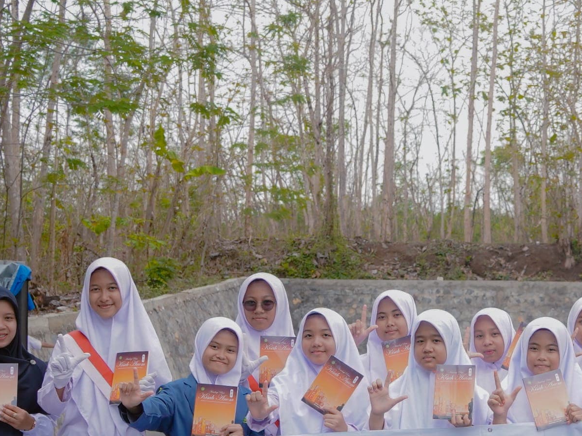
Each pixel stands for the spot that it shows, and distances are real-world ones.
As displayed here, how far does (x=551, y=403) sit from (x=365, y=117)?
68.9 feet

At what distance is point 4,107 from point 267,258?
8479mm

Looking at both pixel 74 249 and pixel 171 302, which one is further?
pixel 74 249

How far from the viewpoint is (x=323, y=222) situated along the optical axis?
20.3m

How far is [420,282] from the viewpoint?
18049mm

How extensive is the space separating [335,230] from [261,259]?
1.35 m

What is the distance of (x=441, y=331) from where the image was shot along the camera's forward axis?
5.24 meters

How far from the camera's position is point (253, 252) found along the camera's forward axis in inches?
808

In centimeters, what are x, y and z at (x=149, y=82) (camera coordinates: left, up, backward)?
(153, 151, -1369)

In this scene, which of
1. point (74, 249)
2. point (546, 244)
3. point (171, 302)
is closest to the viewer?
point (171, 302)

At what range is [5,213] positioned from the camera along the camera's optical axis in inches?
571

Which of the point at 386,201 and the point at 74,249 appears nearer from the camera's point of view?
the point at 74,249

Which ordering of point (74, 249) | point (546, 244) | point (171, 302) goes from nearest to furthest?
point (171, 302) → point (74, 249) → point (546, 244)

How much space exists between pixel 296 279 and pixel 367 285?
117 centimetres

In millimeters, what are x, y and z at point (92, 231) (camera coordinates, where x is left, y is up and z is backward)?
(2331, -183, -14703)

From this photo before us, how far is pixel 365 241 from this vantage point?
2123cm

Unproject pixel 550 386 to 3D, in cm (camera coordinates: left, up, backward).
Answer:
(-105, -69, -457)

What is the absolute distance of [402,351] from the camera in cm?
580

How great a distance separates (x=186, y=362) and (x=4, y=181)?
345cm

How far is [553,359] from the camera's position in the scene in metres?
4.99

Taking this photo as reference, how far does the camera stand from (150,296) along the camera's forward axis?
1457cm

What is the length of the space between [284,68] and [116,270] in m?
15.4
